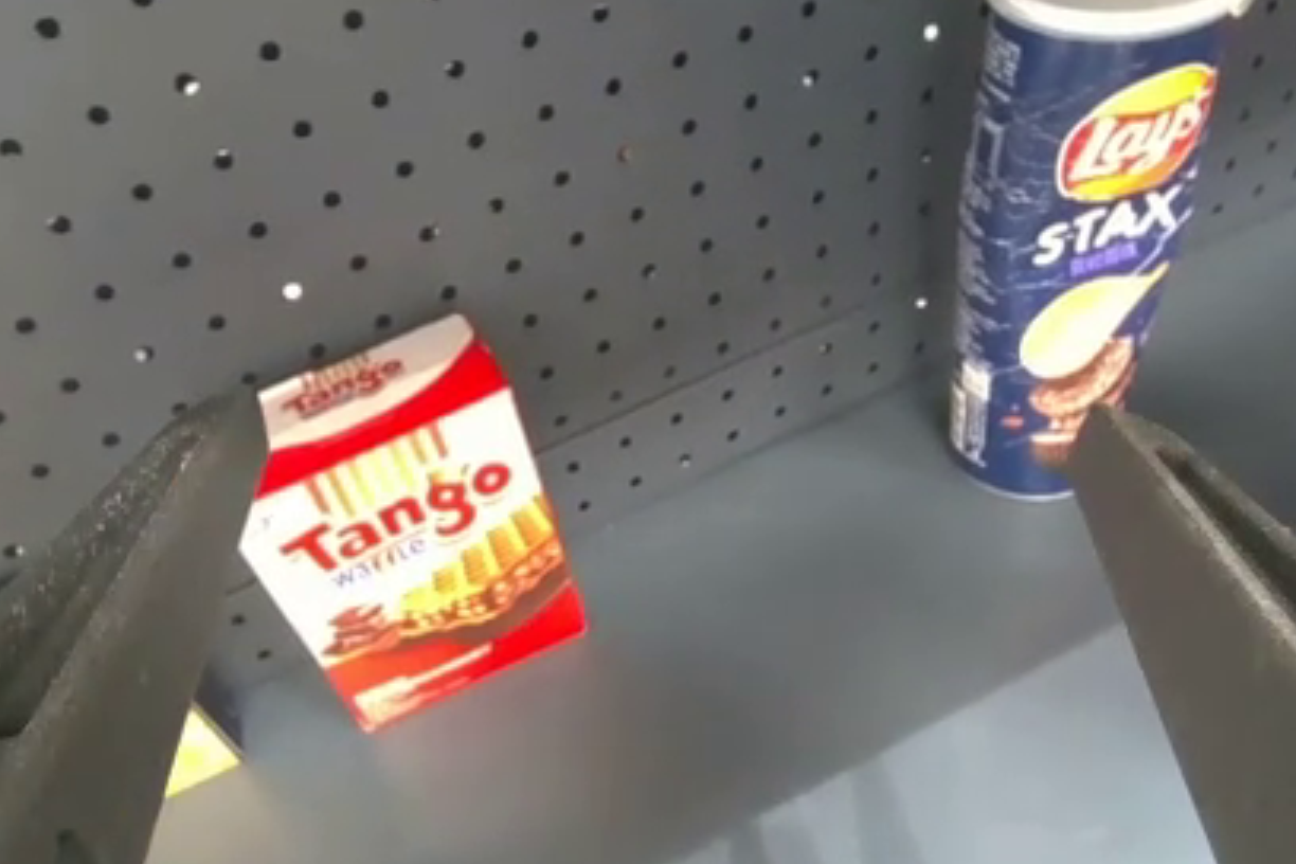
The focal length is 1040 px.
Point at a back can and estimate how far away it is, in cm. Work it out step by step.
Location: (1094, 211)
Edge pixels: (960, 188), (1187, 216)
Span in the image = sqrt((1187 - 960)^2 + (216 - 188)^2) = 229 px
Physical span: about 8.1 cm
Depth = focal length * physical span / span in the image = 1040 * 8.1 / 229 = 36.8 cm
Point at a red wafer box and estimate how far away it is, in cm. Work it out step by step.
Location: (417, 519)
Edge pixels: (262, 580), (538, 474)
Span in the image = sqrt((538 - 262)^2 + (580 - 474)^2) = 296 px
Physical span: about 10.0 cm
Depth = focal length * physical span / span in the image = 1040 * 10.0 / 296 = 35.1 cm
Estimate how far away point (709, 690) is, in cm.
40.5
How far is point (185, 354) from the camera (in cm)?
34.5
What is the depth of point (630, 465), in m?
0.461
